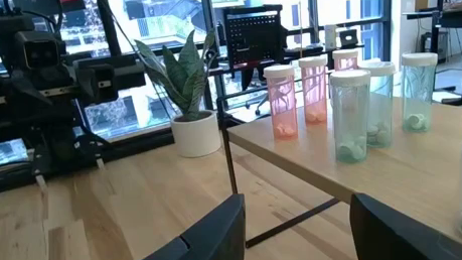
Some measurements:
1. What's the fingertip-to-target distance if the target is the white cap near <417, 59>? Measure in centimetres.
19 cm
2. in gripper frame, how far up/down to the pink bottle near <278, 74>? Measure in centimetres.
Up by 2 cm
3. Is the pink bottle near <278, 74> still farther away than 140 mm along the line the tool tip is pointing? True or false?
True
